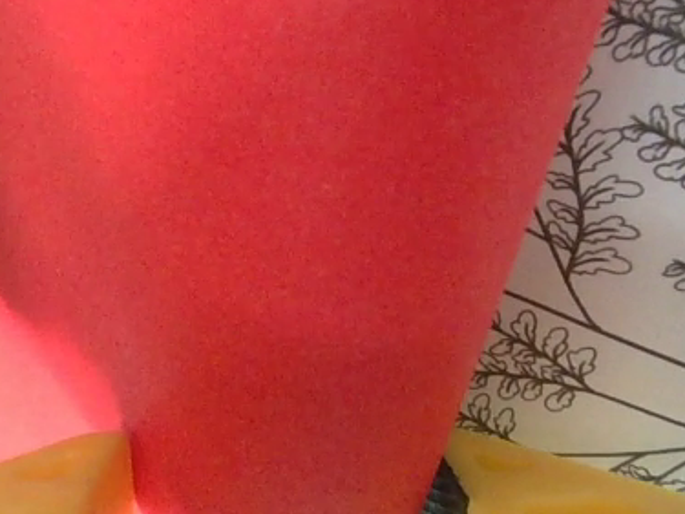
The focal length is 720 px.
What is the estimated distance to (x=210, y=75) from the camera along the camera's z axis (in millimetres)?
66

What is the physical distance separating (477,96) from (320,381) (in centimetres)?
3.3

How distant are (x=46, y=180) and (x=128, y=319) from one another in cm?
2.0

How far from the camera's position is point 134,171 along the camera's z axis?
76 millimetres

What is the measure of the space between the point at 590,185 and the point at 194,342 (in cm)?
4.6

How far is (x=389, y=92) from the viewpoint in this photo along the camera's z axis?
0.060 metres

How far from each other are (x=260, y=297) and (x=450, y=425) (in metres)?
0.026

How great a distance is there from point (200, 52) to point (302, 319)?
28mm

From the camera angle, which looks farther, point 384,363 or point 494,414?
point 494,414

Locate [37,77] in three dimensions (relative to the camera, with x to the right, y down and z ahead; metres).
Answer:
(-0.036, -0.021, 0.079)

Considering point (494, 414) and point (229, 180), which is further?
point (494, 414)

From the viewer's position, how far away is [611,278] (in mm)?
82

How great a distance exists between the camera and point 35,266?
94 millimetres

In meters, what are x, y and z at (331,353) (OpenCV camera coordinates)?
(-0.001, 0.010, 0.073)

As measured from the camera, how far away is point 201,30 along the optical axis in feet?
0.213

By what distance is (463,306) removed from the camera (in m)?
0.071

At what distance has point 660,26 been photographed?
69 millimetres

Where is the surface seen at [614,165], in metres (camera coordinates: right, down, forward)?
(0.028, -0.010, 0.076)

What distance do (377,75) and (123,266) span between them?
1.58 inches

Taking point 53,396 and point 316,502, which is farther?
point 53,396

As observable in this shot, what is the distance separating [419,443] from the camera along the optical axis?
0.080 m
